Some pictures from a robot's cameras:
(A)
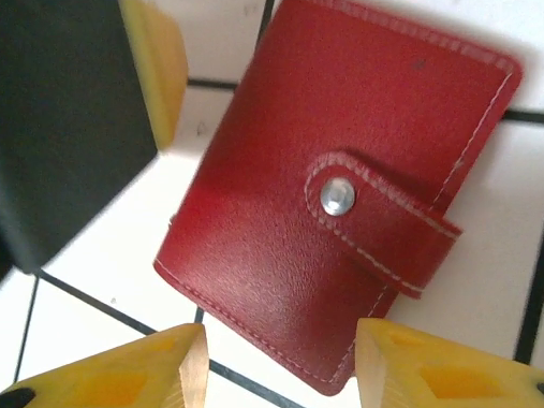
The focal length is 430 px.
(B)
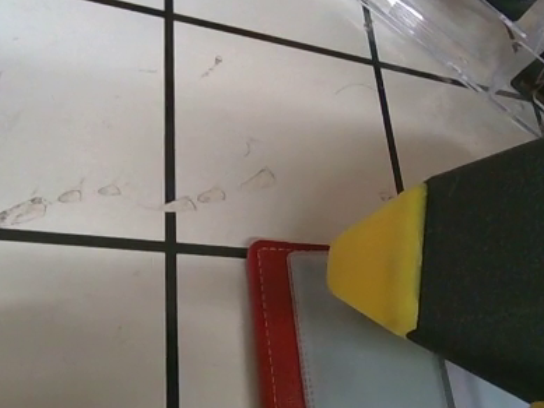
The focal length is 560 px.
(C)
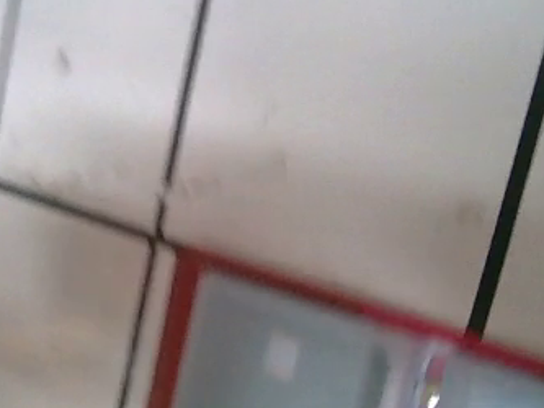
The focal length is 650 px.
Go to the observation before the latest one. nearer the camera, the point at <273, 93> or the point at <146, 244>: The point at <146, 244>
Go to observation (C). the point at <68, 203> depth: 0.228 metres
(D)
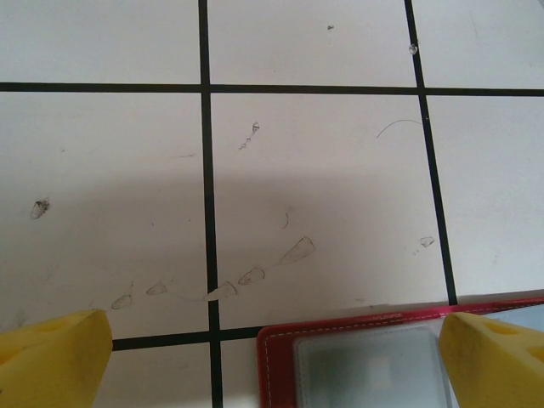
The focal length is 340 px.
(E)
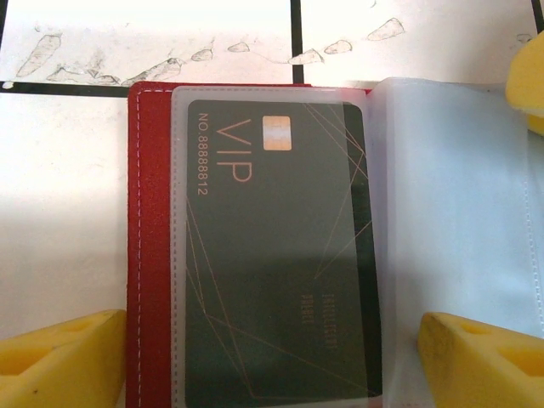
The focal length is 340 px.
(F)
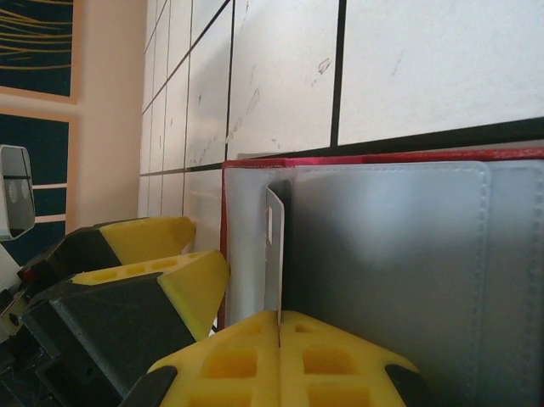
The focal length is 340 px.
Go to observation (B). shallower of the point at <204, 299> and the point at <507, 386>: The point at <507, 386>
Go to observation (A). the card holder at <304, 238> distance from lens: 0.121 metres
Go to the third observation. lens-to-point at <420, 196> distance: 0.160 metres
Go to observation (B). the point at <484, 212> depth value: 0.118 metres
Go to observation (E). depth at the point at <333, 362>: 0.092 metres
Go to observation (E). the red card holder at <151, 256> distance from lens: 0.093 metres
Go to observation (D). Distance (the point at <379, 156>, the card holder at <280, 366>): 0.096 metres
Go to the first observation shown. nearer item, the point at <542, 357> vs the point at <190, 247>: The point at <542, 357>
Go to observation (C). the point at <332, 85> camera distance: 0.175 metres
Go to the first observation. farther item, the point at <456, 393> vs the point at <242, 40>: The point at <242, 40>
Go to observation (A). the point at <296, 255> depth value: 0.122 metres
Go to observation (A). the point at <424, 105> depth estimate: 0.111 metres
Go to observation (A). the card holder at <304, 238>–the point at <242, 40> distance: 0.082 metres
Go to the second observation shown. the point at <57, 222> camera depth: 0.170 metres
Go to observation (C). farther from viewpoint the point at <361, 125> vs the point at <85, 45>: The point at <85, 45>
